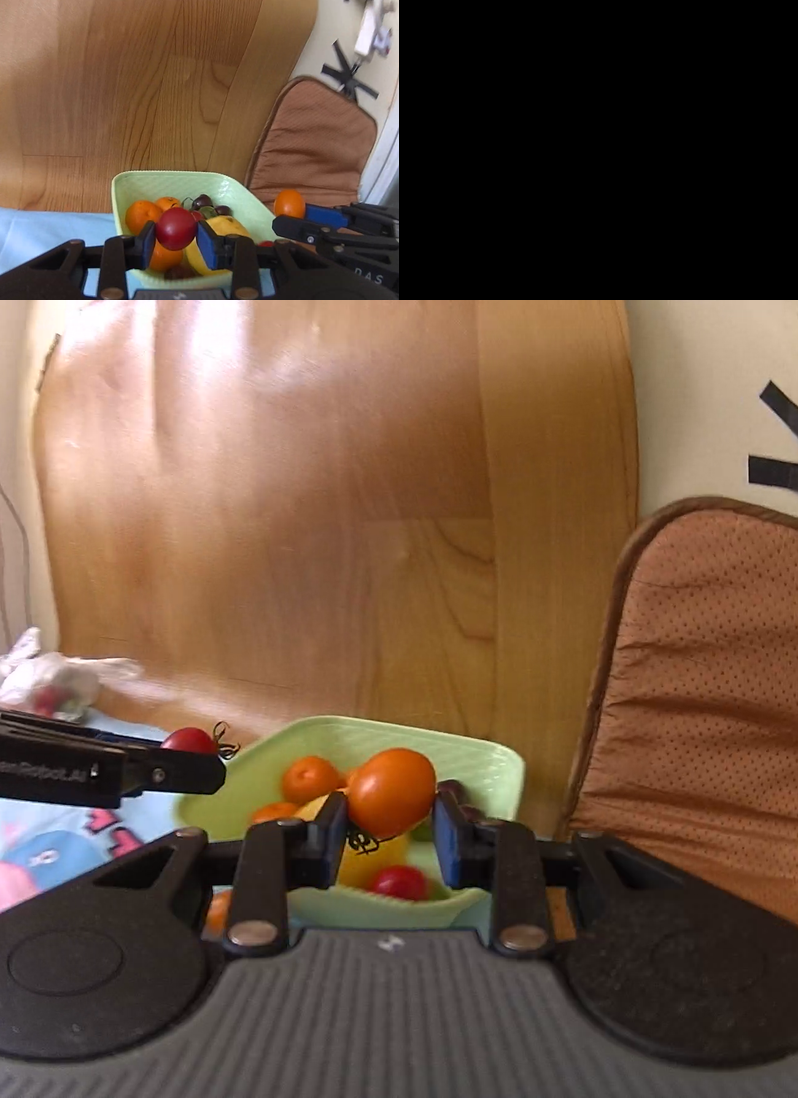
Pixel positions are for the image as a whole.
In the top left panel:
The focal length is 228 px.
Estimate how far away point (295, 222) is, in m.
0.153
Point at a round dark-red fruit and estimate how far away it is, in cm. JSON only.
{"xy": [175, 228], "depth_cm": 14.0}
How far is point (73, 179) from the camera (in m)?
0.279
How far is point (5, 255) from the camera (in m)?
0.167
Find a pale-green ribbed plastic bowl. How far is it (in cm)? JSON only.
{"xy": [247, 204], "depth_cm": 28.2}
